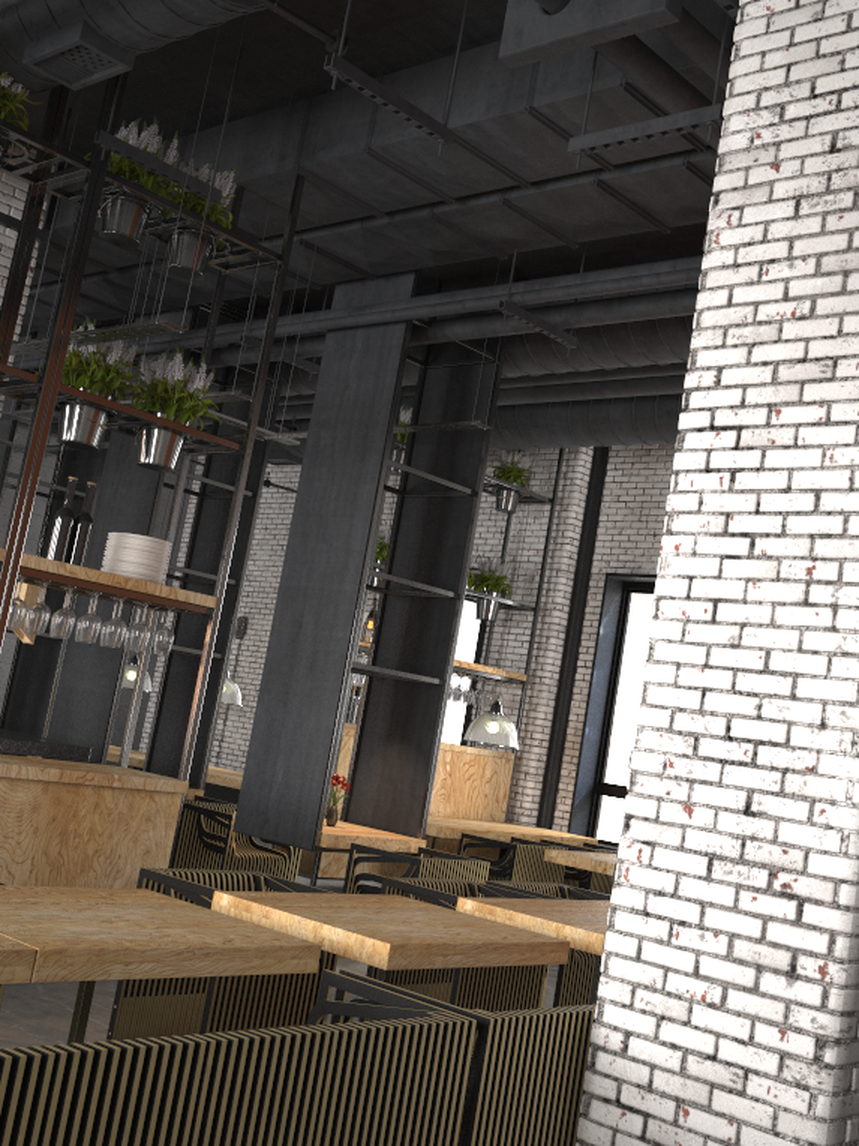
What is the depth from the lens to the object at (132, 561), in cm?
720.6
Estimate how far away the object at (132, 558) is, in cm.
720.9
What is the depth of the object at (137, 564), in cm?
720.4
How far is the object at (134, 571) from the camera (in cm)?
719.8
